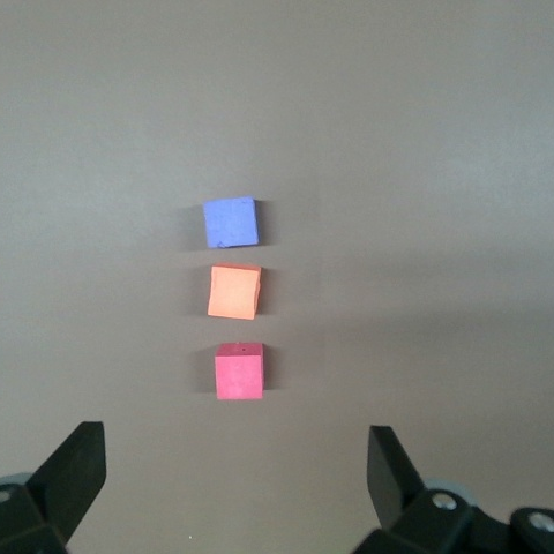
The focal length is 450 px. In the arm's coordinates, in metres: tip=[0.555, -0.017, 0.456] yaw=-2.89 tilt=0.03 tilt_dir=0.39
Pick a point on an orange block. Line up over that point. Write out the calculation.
Orange block: at (234, 283)
Spot straight below the gripper: (267, 295)
Offset right in the image ≈ -0.039 m
Offset up in the image ≈ 0.024 m
Image right, in the arm's axes = (cos(yaw), sin(yaw)) = (cos(-2.89), sin(-2.89)) = (-0.969, -0.249)
Image up, in the arm's axes = (-sin(yaw), cos(yaw)) = (0.249, -0.969)
Move = offset right × image right + offset up × image up = -0.039 × (-0.969, -0.249) + 0.024 × (0.249, -0.969) = (0.044, -0.014) m
Target = tip + move = (0.555, -0.017) + (0.044, -0.014) = (0.599, -0.031) m
Length of the move = √(0.044² + (-0.014)²) = 0.046 m
Already lined up (within 0.02 m)? 0.046 ≥ 0.02, so no
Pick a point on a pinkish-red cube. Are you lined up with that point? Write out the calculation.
Pinkish-red cube: at (240, 381)
Spot straight below the gripper: (267, 295)
Offset right in the image ≈ -0.035 m
Offset up in the image ≈ -0.106 m
Image right, in the arm's axes = (cos(yaw), sin(yaw)) = (cos(-2.89), sin(-2.89)) = (-0.969, -0.249)
Image up, in the arm's axes = (-sin(yaw), cos(yaw)) = (0.249, -0.969)
Move = offset right × image right + offset up × image up = -0.035 × (-0.969, -0.249) + (-0.106) × (0.249, -0.969) = (0.008, 0.111) m
Target = tip + move = (0.555, -0.017) + (0.008, 0.111) = (0.563, 0.094) m
Length of the move = √(0.008² + 0.111²) = 0.111 m
Lined up (within 0.02 m)? 0.111 ≥ 0.02, so no
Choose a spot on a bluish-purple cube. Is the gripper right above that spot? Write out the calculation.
Bluish-purple cube: at (230, 216)
Spot straight below the gripper: (267, 295)
Offset right in the image ≈ -0.042 m
Offset up in the image ≈ 0.108 m
Image right, in the arm's axes = (cos(yaw), sin(yaw)) = (cos(-2.89), sin(-2.89)) = (-0.969, -0.249)
Image up, in the arm's axes = (-sin(yaw), cos(yaw)) = (0.249, -0.969)
Move = offset right × image right + offset up × image up = -0.042 × (-0.969, -0.249) + 0.108 × (0.249, -0.969) = (0.068, -0.094) m
Target = tip + move = (0.555, -0.017) + (0.068, -0.094) = (0.623, -0.111) m
Length of the move = √(0.068² + (-0.094)²) = 0.116 m
Lined up (within 0.02 m)? 0.116 ≥ 0.02, so no
